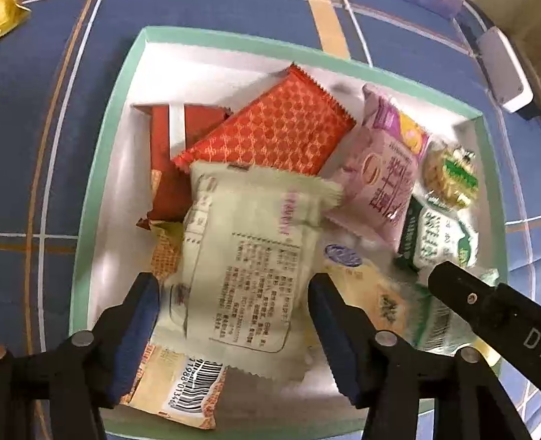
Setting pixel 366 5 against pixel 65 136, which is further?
pixel 366 5

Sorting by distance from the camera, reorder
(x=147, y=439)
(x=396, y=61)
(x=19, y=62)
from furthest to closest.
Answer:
(x=396, y=61), (x=19, y=62), (x=147, y=439)

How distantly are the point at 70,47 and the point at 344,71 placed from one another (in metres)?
0.209

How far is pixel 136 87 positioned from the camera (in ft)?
0.549

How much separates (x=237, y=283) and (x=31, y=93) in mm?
197

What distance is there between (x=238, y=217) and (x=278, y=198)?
17 mm

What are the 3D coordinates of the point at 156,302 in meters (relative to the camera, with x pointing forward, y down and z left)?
(0.101, 0.030, 0.040)

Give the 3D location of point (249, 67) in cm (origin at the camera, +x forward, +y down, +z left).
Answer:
(19.5, -10.6, 1.3)

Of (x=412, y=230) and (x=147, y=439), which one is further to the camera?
(x=412, y=230)

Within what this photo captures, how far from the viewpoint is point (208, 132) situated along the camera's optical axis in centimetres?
15.4

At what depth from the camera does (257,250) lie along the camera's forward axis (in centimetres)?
11.3

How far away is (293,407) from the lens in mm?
161

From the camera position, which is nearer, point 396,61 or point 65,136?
point 65,136

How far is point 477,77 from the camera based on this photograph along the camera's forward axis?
0.295 meters

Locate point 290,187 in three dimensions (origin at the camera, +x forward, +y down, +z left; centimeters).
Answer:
(12.2, -1.3, -0.8)

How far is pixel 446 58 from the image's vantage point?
0.924 ft

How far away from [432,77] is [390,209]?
19.6cm

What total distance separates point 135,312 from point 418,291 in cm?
14.9

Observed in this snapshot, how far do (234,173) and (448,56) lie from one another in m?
0.331

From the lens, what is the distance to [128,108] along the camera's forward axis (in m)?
0.162

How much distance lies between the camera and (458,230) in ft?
0.613

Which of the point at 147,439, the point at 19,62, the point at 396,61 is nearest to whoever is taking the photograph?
the point at 147,439

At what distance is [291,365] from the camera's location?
110 millimetres
